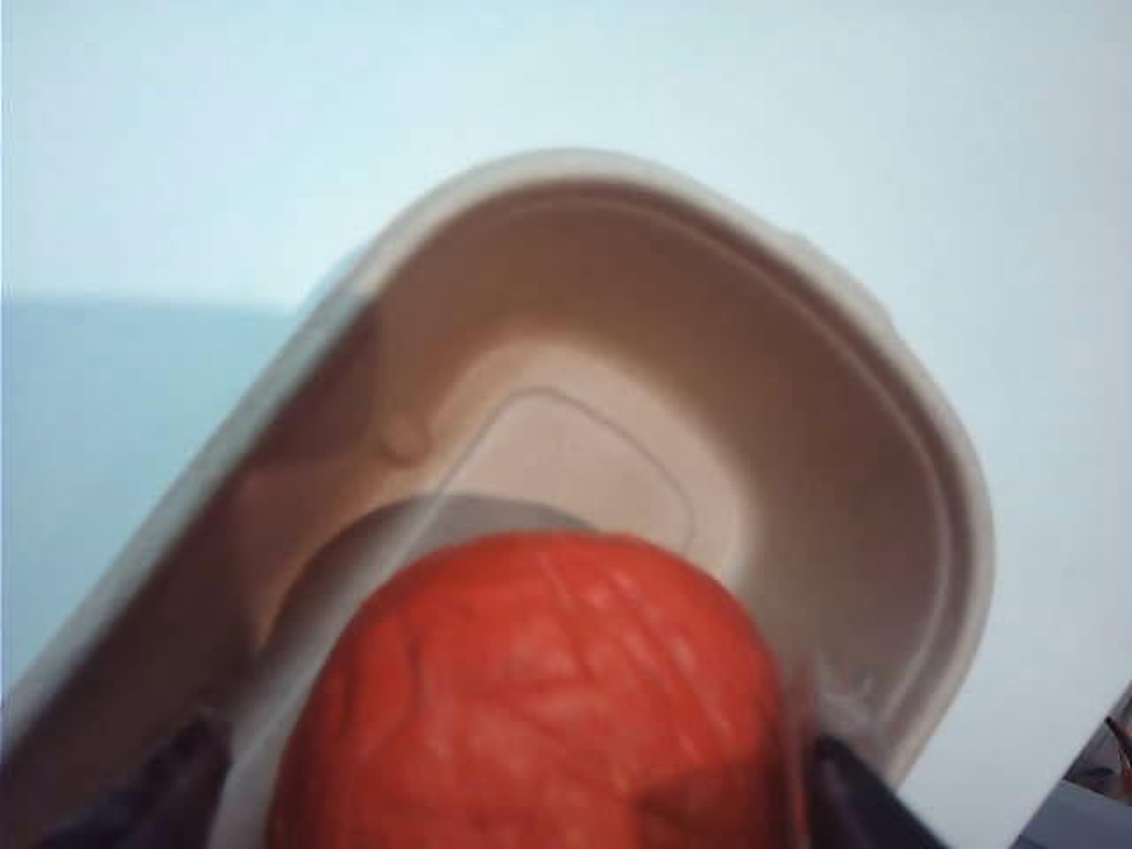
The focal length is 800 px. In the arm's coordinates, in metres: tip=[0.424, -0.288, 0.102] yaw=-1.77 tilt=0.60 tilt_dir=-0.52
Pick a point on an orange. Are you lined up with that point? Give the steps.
Orange: pixel (531, 706)
Where the gripper would land if it went straight down: (502, 748)
Offset right in the image ≈ 0.003 m
Offset up in the image ≈ 0.007 m
Image right, in the arm's axes = (cos(yaw), sin(yaw)) = (cos(-1.77), sin(-1.77)) = (-0.198, -0.980)
Image up, in the arm's axes = (-sin(yaw), cos(yaw)) = (0.980, -0.198)
Move = offset right · image right + offset up · image up = 0.003 · (-0.198, -0.980) + 0.007 · (0.980, -0.198) = (0.006, -0.004) m
Target = tip + move = (0.424, -0.288) + (0.006, -0.004) = (0.430, -0.292) m
Distance to move = √(0.006² + (-0.004)²) = 0.007 m
Lined up (within 0.02 m)? 0.007 < 0.02, so yes
